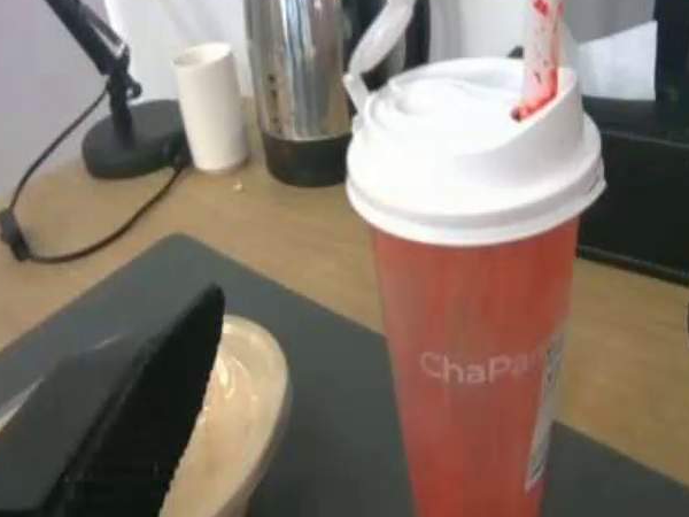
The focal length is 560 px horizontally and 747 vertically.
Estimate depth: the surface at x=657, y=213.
Depth: 42 cm.

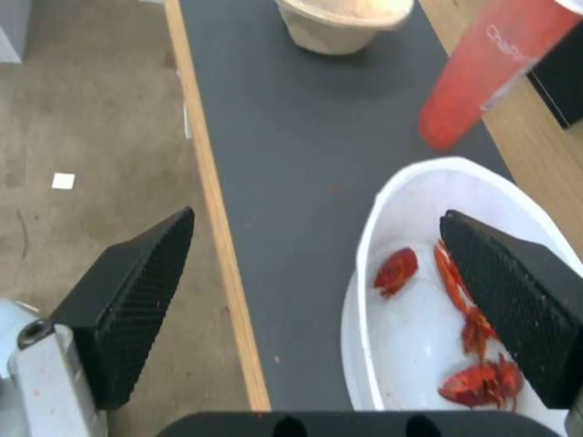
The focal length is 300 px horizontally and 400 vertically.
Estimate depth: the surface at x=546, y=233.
Depth: 28 cm.

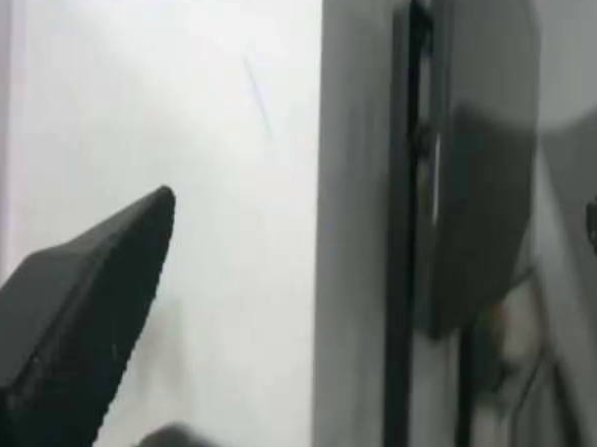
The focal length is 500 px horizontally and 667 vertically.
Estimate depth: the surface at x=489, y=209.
Depth: 89 cm.

